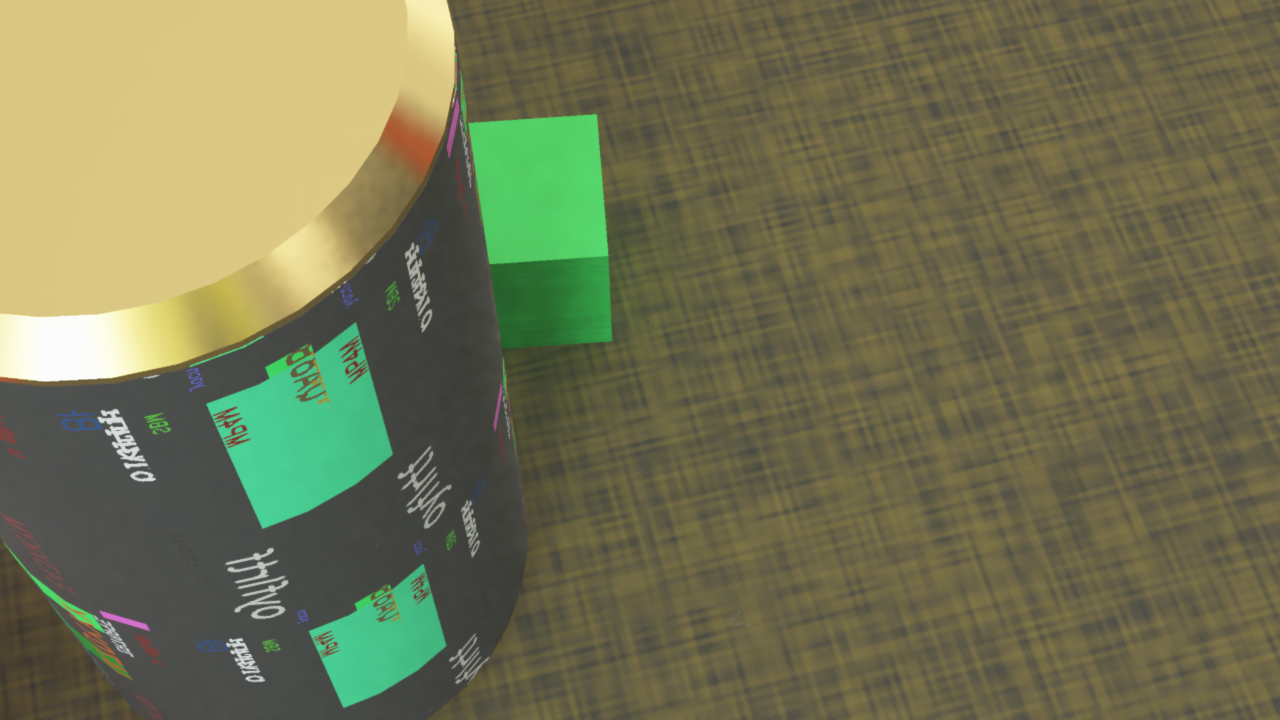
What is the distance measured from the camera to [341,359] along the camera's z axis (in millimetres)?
180

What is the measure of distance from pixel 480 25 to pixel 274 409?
0.166m

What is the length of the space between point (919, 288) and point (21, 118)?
16.7cm

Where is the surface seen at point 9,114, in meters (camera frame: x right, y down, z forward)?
(-0.058, -0.022, 0.174)

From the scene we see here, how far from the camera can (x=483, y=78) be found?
0.327 meters

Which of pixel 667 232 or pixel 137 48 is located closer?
pixel 137 48

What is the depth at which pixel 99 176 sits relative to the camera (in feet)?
0.560

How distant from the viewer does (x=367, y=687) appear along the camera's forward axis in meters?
0.246

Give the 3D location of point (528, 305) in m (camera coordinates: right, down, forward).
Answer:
(-0.017, -0.008, 0.290)

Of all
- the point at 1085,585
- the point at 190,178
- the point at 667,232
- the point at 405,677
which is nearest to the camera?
the point at 190,178

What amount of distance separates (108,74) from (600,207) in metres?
0.116

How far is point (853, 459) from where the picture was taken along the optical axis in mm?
292

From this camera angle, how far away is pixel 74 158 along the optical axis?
172 millimetres

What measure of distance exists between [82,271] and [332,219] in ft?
0.072

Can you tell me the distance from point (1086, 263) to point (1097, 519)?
0.045 m

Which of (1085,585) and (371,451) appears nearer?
(371,451)

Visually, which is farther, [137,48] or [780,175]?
[780,175]

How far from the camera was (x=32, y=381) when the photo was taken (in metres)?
0.166

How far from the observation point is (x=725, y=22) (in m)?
0.332

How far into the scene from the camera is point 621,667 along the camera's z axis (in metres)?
0.276

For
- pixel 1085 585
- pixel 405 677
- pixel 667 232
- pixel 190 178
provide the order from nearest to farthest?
pixel 190 178 < pixel 405 677 < pixel 1085 585 < pixel 667 232

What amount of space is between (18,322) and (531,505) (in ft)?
0.434

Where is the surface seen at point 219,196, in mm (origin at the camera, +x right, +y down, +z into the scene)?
(-37, -15, 169)
